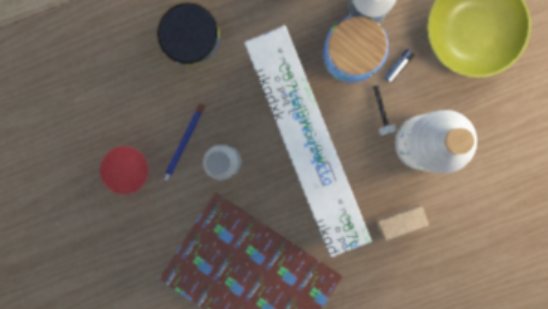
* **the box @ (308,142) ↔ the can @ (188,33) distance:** 0.27 m.
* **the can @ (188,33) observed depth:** 1.35 m.
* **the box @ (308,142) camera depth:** 1.19 m.
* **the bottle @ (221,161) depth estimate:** 1.24 m.
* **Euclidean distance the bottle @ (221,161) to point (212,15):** 0.23 m.
